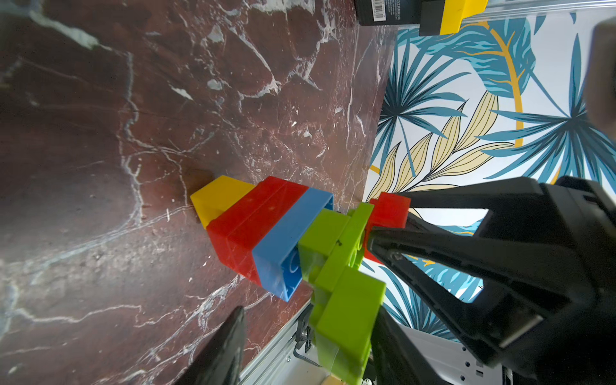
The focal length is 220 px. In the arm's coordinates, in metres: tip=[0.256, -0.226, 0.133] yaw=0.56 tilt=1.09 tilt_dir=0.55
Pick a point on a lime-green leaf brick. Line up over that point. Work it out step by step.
Lime-green leaf brick: pixel (347, 310)
Where the gripper would land: (308, 314)
Gap right in the picture ≈ 0.003 m
Gap up in the picture ≈ 0.009 m
Picture right, in the arm's axes = (cos(yaw), sin(yaw)) = (cos(0.56), sin(0.56)) = (0.847, 0.531)
Picture up, in the arm's axes = (-sin(yaw), cos(yaw)) = (-0.531, 0.847)
Move = gap right * picture right + gap up * picture up = 0.003 * (0.847, 0.531) + 0.009 * (-0.531, 0.847) = (-0.002, 0.009) m
Goal = tip + move = (0.256, -0.226) + (-0.002, 0.009) = (0.254, -0.217) m
Distance to move = sqrt((-0.002)^2 + 0.009^2) = 0.009 m
Lined up before moving (within 0.02 m)? 0.009 < 0.02, so yes
